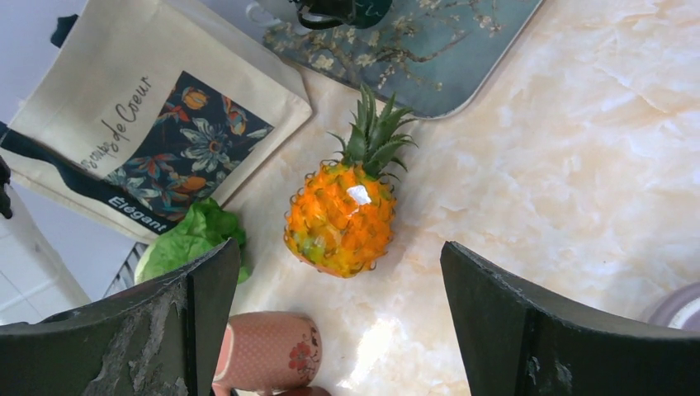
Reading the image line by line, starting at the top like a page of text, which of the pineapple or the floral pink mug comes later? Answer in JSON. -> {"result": "the floral pink mug"}
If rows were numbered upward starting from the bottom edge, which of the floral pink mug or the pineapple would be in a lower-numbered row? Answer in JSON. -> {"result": "the floral pink mug"}
